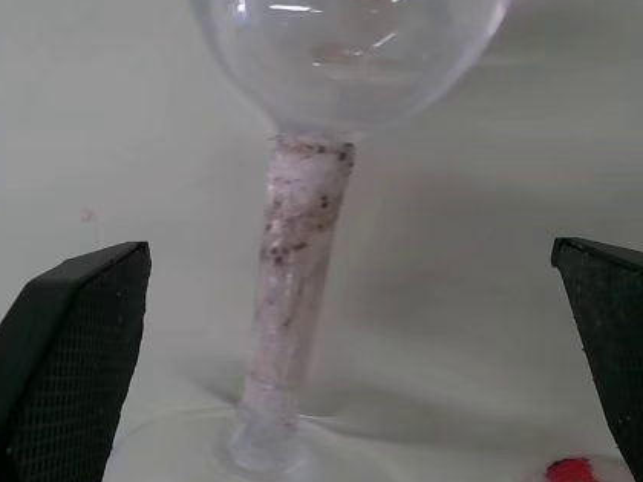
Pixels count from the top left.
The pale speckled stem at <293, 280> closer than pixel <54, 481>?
Nope
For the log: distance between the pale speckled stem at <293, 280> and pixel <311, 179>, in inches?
approx 0.9 in
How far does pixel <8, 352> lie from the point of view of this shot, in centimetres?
Depth: 6.4 cm.
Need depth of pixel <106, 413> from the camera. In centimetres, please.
About 8.1 cm.
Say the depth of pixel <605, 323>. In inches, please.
I'd estimate 3.6 in.
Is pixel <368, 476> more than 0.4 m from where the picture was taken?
Nope
